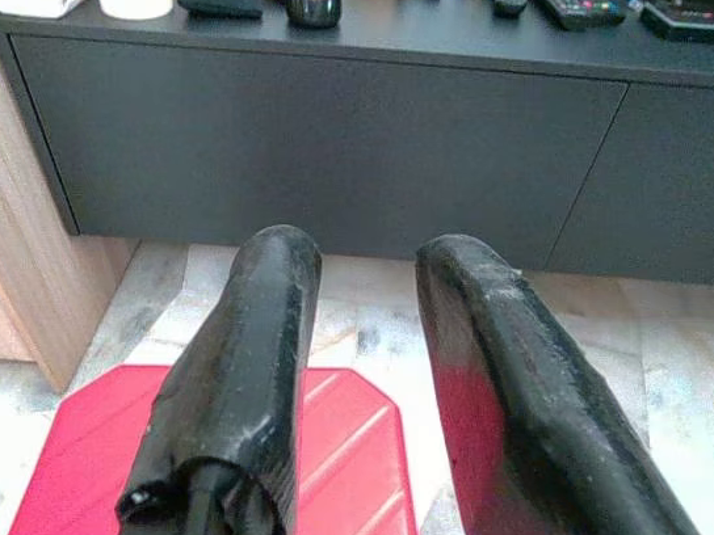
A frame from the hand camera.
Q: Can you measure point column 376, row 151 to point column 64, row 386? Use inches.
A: Roughly 25.1 inches.
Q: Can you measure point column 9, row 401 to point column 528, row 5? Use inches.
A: Roughly 40.1 inches.
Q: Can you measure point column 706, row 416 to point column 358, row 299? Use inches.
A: Roughly 25.5 inches.
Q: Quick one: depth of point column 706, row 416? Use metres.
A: Roughly 0.946 metres.
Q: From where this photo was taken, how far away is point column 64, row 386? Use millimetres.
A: Roughly 859 millimetres.
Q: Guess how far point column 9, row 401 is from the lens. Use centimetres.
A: Roughly 84.4 centimetres.
